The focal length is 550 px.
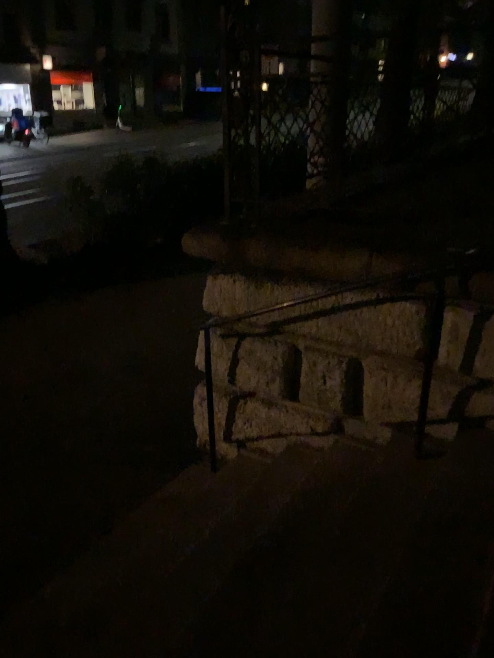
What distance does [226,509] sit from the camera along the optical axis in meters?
2.98

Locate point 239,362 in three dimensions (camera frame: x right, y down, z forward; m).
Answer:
(-0.04, 0.26, 3.49)

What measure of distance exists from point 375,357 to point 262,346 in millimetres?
713

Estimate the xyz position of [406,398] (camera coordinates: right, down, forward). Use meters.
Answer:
(0.88, 0.42, 2.99)

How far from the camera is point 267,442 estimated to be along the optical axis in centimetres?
356

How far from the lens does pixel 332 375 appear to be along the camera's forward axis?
3184 mm

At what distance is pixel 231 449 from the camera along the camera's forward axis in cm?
376

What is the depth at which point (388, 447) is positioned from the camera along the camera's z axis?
3020 millimetres

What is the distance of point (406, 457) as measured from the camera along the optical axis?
288 cm

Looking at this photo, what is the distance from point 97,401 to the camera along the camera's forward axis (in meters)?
4.46

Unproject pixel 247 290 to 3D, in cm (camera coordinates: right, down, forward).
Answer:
(1, -19, 332)

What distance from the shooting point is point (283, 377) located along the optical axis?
3.37m

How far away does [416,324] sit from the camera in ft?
9.24

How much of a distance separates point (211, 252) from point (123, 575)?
1.81 meters
